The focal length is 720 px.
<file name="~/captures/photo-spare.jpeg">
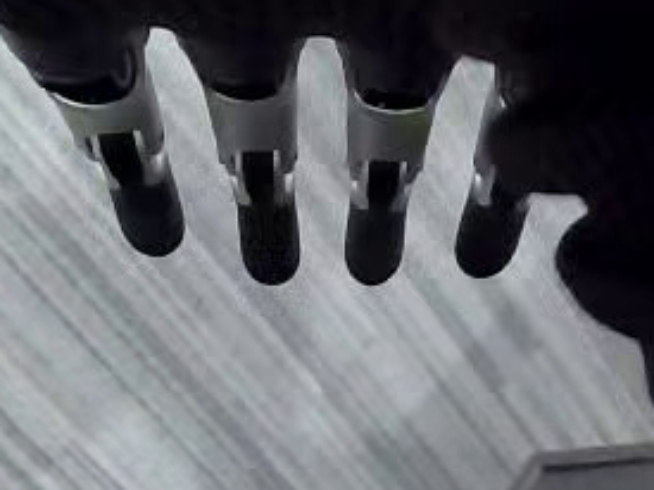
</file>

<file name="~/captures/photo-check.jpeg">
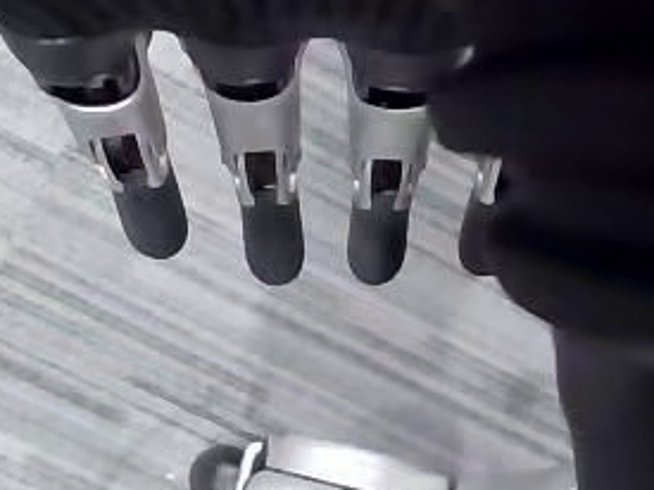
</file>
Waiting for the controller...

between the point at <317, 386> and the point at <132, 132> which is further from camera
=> The point at <317, 386>
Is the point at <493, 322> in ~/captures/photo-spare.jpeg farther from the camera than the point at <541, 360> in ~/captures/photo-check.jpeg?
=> Yes
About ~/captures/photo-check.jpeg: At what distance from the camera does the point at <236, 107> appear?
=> 0.158 m
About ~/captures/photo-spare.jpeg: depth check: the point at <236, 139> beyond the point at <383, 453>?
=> No
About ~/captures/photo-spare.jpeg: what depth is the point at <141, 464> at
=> 0.595 m
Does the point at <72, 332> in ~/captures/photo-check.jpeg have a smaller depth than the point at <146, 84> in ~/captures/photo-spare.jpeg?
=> No
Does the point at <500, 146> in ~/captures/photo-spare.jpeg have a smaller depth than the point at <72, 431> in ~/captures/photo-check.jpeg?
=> Yes
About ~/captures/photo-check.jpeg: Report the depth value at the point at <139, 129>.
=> 0.143 m
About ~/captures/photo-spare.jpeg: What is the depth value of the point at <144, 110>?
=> 0.146 m
